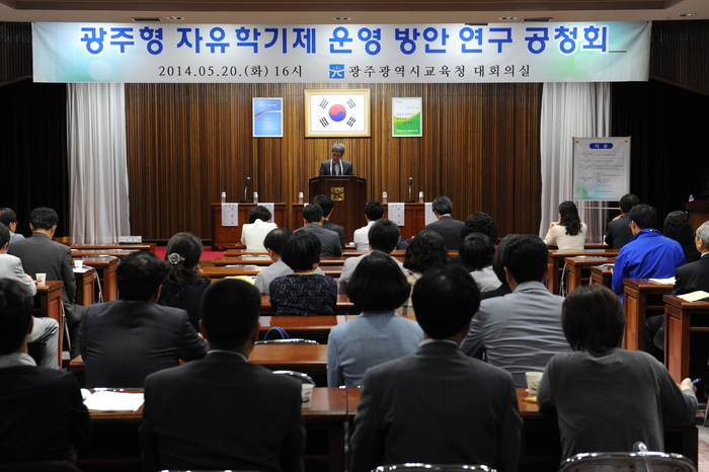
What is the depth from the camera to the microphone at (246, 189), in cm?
1800.0
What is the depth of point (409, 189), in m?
17.930
